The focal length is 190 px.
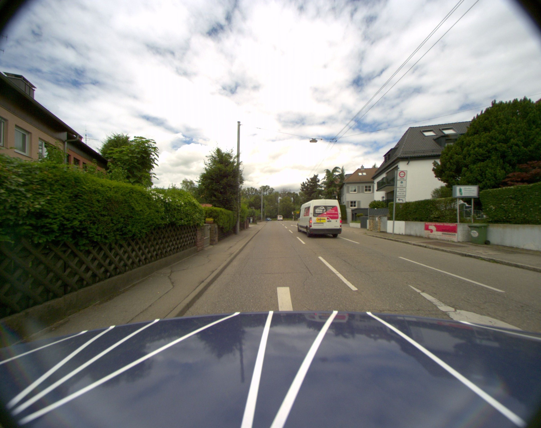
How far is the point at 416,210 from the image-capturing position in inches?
476

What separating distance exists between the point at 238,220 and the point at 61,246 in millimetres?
11553

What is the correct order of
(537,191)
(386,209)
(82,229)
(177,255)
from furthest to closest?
(386,209) > (537,191) > (177,255) > (82,229)

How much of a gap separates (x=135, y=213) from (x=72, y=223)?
108cm

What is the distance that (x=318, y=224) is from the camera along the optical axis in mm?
11059

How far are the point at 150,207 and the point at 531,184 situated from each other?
12.8m

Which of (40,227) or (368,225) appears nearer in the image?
(40,227)

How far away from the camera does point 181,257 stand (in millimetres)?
5993

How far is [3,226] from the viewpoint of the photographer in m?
2.01

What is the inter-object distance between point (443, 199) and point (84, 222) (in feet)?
46.3

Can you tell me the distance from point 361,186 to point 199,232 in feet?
118

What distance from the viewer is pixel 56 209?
97.9 inches

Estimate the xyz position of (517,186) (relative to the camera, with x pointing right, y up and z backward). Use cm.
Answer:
(977, 116, -754)

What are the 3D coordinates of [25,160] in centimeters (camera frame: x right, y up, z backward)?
(-1090, 244, -841)

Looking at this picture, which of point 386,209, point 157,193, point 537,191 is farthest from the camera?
point 386,209

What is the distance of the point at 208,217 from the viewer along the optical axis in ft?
31.7

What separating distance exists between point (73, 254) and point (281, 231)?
14.5m

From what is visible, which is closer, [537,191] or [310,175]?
[537,191]

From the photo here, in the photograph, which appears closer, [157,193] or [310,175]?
[157,193]

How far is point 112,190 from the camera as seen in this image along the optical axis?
11.5 feet

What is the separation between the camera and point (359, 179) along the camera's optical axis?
3668 centimetres

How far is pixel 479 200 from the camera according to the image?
401 inches

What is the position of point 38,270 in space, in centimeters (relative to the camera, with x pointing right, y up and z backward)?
(-297, -69, -242)
